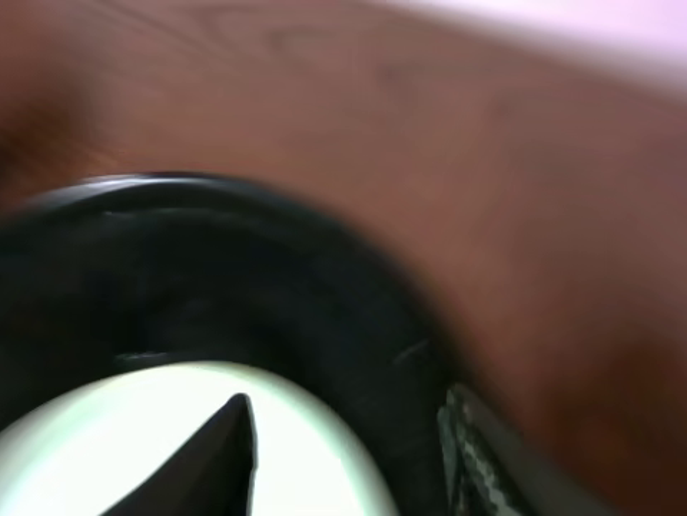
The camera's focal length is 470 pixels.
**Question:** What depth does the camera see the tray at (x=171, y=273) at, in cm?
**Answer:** 27.0

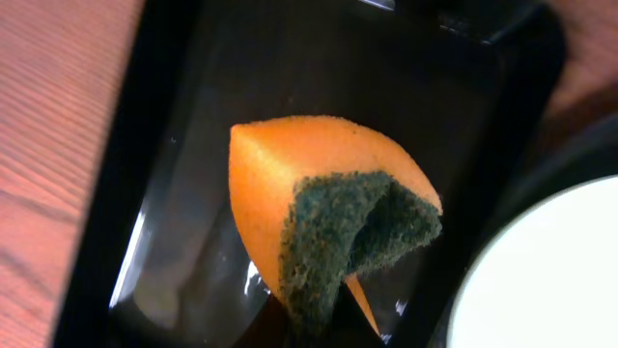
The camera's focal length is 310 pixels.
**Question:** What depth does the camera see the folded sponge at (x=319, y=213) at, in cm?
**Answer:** 6.2

